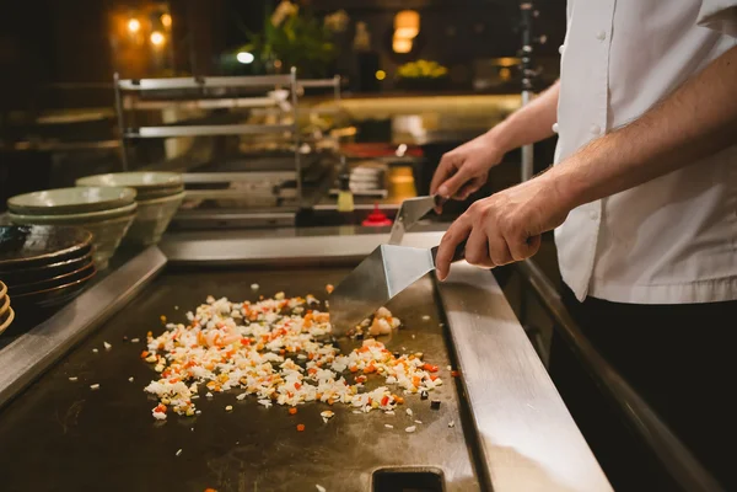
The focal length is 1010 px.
What's the span of the green ceramic bowl at pixel (73,217) along its longest direction? Report lengths in centimetres.
Answer: Looks like 17 cm.
